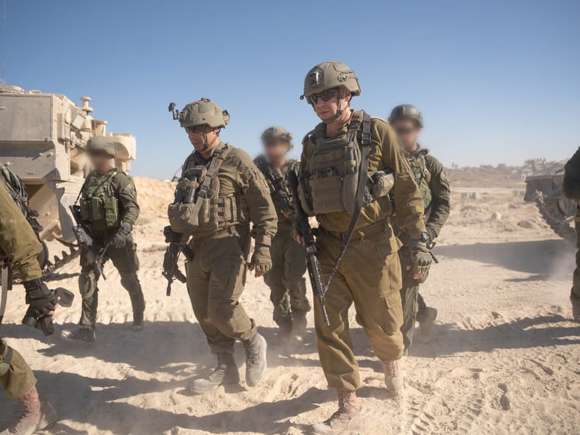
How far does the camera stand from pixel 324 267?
323cm

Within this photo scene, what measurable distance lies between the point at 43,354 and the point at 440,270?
20.4 feet

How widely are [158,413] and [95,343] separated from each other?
1.96 meters

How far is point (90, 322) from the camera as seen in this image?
4937 mm

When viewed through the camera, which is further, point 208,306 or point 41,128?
point 41,128

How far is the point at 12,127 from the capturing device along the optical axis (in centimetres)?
640

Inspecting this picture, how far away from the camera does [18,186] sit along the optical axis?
3731 millimetres

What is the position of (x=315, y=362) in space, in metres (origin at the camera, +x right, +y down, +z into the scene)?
(0.24, 1.39, 4.28)

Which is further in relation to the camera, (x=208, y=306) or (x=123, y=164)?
(x=123, y=164)

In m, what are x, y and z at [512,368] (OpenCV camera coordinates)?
(1.89, 1.28, 3.77)

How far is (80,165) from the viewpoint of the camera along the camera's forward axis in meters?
7.69

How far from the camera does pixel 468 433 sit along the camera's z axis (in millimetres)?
2873

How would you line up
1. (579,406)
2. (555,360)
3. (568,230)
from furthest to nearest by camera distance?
1. (568,230)
2. (555,360)
3. (579,406)

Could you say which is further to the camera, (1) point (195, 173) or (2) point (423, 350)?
(2) point (423, 350)

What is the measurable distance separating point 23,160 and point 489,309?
22.0ft

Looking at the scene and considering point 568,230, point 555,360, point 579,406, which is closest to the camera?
point 579,406

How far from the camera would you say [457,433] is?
2.88 meters

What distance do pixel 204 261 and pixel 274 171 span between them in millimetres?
1648

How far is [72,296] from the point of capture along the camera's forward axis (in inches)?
126

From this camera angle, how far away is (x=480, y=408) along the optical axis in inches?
124

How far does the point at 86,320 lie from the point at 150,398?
65.1 inches

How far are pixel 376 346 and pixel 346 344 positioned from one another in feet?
1.00

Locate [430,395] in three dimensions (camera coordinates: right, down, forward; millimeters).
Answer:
(1074, 1363, 3419)
